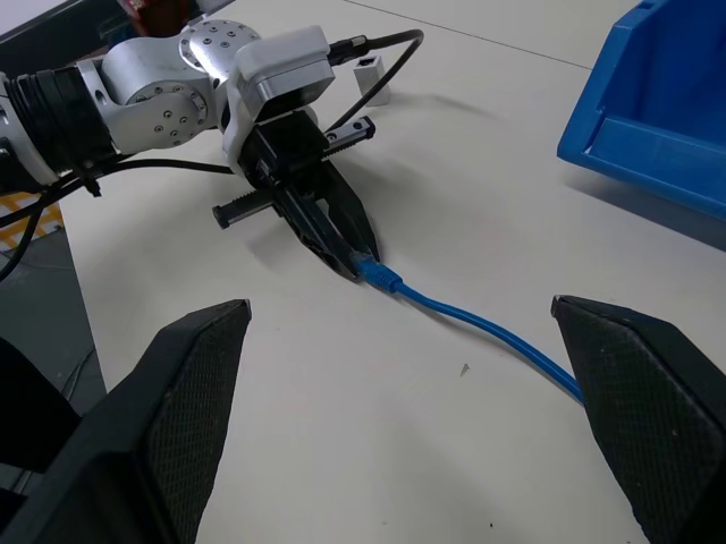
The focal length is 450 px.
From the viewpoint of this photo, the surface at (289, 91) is 22 centimetres away.
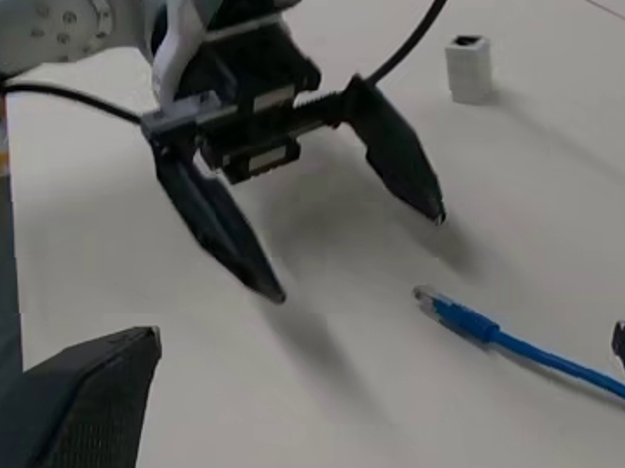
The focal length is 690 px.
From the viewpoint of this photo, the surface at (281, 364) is 29 centimetres away.
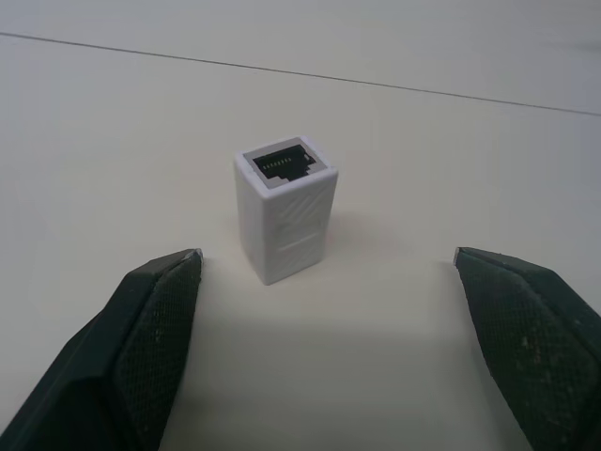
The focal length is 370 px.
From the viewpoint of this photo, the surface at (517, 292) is 7 centimetres away.
